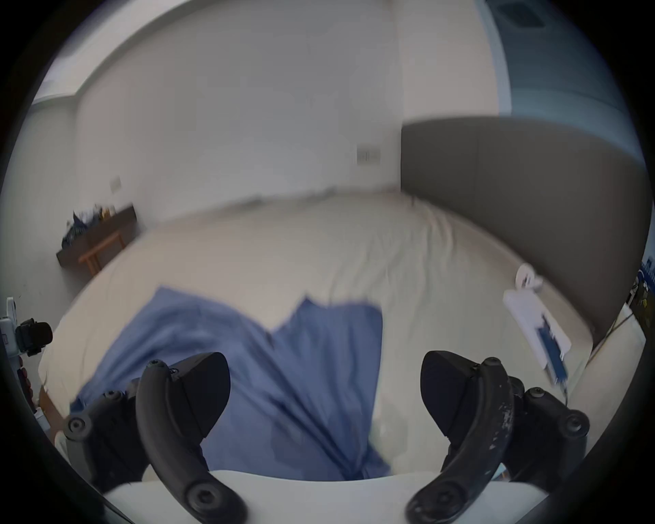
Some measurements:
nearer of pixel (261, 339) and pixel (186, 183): pixel (261, 339)
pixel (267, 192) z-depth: 128 centimetres
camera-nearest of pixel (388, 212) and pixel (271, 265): pixel (271, 265)
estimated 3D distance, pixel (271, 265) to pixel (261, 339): 26 centimetres
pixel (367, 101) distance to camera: 102 centimetres
